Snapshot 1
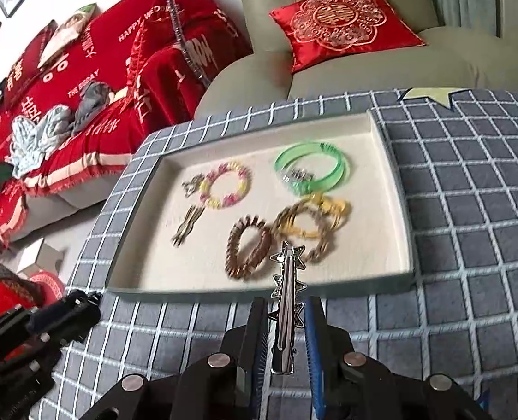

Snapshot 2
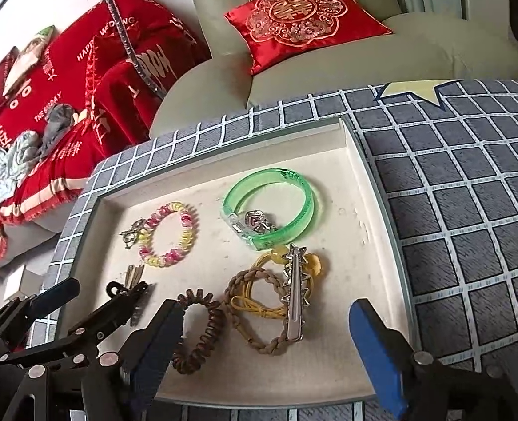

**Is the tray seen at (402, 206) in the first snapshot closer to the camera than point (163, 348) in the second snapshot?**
No

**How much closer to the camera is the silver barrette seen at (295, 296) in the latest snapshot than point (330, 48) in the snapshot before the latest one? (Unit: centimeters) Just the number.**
54.7

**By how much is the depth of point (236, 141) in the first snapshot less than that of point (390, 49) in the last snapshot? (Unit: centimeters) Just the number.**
14.8

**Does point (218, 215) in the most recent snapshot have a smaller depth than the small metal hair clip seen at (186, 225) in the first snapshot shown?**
Yes

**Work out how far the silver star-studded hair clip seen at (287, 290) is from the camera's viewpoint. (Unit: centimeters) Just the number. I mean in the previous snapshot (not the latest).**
12.4

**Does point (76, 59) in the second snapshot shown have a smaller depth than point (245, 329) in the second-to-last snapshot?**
No

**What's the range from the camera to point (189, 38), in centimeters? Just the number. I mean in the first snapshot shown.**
97.6

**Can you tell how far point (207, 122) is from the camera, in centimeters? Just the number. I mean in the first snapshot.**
47.7

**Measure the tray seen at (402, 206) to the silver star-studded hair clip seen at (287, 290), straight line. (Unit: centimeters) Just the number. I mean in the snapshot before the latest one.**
13.4

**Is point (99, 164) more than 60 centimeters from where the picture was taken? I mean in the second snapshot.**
No

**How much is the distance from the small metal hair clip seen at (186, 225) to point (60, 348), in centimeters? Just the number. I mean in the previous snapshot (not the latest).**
19.9

